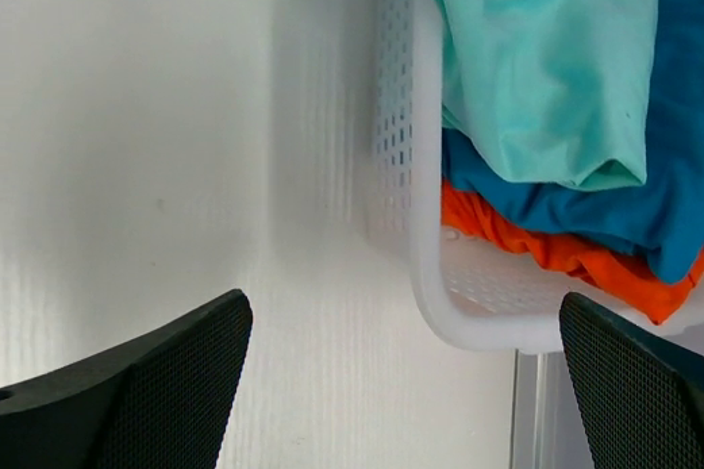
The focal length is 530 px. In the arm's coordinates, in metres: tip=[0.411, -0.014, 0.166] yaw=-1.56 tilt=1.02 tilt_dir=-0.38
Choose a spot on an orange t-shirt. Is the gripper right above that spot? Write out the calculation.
Orange t-shirt: pixel (623, 276)
Going straight down, the gripper lands at: (256, 281)
Offset right in the picture: about 0.173 m
Offset up in the picture: about 0.003 m
Picture right, in the arm's axes = (cos(yaw), sin(yaw)) = (cos(-1.56), sin(-1.56)) = (0.011, -1.000)
Picture up, in the arm's axes = (-sin(yaw), cos(yaw)) = (1.000, 0.011)
Move = offset right * picture right + offset up * picture up = 0.173 * (0.011, -1.000) + 0.003 * (1.000, 0.011) = (0.005, -0.173) m
New position = tip + move = (0.411, -0.014) + (0.005, -0.173) = (0.416, -0.187) m
Distance to move = sqrt(0.005^2 + (-0.173)^2) = 0.173 m
Lined up (within 0.02 m)? 0.173 >= 0.02, so no
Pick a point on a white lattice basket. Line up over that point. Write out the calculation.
White lattice basket: pixel (485, 299)
Going straight down, the gripper lands at: (256, 281)
Offset right in the picture: about 0.088 m
Offset up in the picture: about -0.007 m
Picture right, in the arm's axes = (cos(yaw), sin(yaw)) = (cos(-1.56), sin(-1.56)) = (0.011, -1.000)
Picture up, in the arm's axes = (-sin(yaw), cos(yaw)) = (1.000, 0.011)
Move = offset right * picture right + offset up * picture up = 0.088 * (0.011, -1.000) + (-0.007) * (1.000, 0.011) = (-0.006, -0.088) m
New position = tip + move = (0.411, -0.014) + (-0.006, -0.088) = (0.405, -0.102) m
Distance to move = sqrt((-0.006)^2 + (-0.088)^2) = 0.088 m
Lined up already (within 0.02 m)? 0.088 >= 0.02, so no
